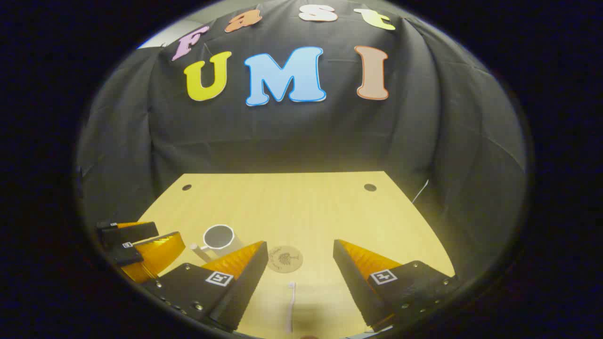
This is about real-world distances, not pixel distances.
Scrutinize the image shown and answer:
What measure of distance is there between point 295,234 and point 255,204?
198 millimetres

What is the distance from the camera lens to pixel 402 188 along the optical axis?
28.35 inches

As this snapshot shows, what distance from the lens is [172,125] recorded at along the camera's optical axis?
62.5 centimetres

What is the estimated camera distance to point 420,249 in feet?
0.91

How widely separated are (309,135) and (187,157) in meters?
0.73

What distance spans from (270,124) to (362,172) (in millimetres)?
489

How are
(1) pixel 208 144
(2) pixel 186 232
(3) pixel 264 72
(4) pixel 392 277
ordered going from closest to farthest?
(4) pixel 392 277, (2) pixel 186 232, (3) pixel 264 72, (1) pixel 208 144

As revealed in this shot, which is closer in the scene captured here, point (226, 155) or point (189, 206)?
point (189, 206)

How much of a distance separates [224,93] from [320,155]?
554 mm

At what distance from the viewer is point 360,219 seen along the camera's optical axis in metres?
0.43

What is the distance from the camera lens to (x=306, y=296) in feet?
0.77

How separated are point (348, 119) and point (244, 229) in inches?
22.97

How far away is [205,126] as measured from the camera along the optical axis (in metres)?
0.63

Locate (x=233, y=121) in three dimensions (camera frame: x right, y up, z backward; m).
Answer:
(-0.289, 0.321, -0.606)

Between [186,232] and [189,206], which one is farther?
[189,206]

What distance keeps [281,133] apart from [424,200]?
0.84 m

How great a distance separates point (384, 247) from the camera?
32.3 centimetres

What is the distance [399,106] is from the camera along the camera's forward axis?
479mm

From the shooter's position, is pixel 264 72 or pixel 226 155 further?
pixel 226 155

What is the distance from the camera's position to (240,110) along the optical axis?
22.58 inches

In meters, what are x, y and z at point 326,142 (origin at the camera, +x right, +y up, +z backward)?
(0.121, 0.198, -0.630)

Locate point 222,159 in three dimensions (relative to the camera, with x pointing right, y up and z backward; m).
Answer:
(-0.389, 0.145, -0.731)

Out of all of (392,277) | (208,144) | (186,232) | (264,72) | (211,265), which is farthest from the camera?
(208,144)
